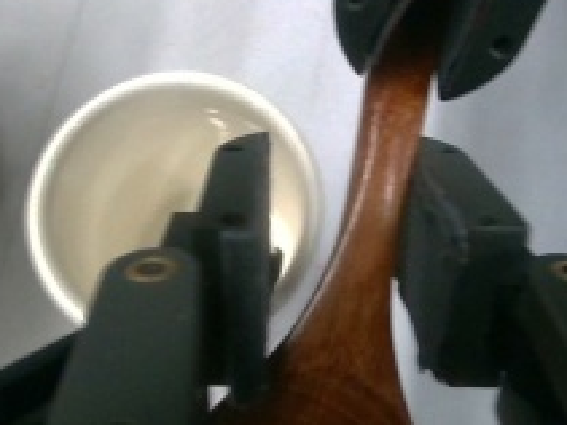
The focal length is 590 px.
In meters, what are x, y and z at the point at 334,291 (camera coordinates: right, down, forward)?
(0.008, 0.012, 0.088)

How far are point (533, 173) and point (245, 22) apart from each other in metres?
0.116

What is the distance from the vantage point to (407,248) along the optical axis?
0.289 ft

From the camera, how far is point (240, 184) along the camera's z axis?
8.9 centimetres

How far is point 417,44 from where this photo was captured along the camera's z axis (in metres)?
0.100

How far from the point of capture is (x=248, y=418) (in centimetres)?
7.8

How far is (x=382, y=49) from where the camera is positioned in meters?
0.100

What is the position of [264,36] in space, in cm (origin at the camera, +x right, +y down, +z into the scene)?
(-0.7, -6.4, 21.6)

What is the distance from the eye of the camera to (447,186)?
0.083 m

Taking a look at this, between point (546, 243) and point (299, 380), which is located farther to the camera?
point (546, 243)

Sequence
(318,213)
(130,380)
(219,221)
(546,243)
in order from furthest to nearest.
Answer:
(546,243)
(318,213)
(219,221)
(130,380)

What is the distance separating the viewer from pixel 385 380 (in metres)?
0.083

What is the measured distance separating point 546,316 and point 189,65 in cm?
17.2

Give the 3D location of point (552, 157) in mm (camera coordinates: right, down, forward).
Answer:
(93, -19, 200)

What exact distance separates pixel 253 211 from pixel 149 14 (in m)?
0.162

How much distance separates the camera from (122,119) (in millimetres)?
138

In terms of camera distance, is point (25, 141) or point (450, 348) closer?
point (450, 348)

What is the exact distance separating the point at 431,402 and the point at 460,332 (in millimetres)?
110

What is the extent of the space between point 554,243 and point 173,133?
13.0cm

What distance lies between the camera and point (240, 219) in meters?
0.080

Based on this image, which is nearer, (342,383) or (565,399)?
(565,399)

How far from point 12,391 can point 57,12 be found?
0.187 metres

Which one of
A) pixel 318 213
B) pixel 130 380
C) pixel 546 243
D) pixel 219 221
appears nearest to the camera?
pixel 130 380
